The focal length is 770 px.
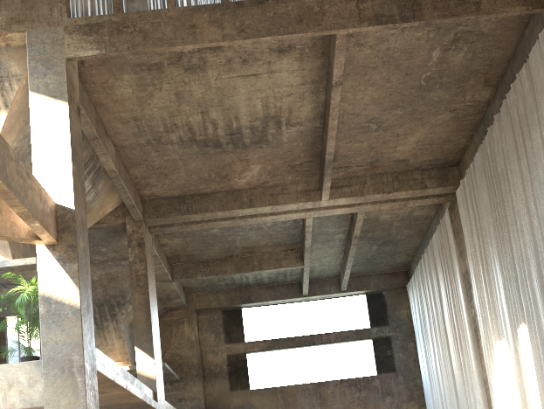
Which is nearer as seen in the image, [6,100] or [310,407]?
[6,100]

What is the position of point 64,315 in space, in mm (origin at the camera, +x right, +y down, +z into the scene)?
(-3071, 1628, 11331)

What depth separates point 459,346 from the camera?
67.1 ft

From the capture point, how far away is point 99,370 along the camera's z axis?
11980mm

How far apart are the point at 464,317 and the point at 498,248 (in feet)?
13.0

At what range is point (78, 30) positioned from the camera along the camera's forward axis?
515 inches

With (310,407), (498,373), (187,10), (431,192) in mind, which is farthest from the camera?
(310,407)

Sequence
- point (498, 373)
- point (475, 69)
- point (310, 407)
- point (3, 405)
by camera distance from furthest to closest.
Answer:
point (310, 407) > point (498, 373) > point (475, 69) > point (3, 405)

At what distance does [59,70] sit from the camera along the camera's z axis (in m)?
12.8

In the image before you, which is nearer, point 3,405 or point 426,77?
point 3,405

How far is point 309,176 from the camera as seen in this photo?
1961 centimetres

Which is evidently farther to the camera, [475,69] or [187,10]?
[475,69]

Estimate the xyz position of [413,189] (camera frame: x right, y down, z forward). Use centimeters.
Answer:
(361, -38, 1980)

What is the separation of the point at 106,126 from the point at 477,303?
9541 millimetres

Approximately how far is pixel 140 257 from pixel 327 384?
10907 millimetres

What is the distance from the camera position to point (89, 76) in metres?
14.5

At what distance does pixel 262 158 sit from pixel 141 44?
5928mm

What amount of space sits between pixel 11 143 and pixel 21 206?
4285 mm

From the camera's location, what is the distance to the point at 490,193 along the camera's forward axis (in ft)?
55.0

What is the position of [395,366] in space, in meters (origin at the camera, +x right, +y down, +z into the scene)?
(4.54, 5.89, 27.48)

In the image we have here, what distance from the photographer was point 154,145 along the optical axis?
56.5 feet

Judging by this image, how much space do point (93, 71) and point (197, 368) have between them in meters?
15.3

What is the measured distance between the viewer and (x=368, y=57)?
1488 cm
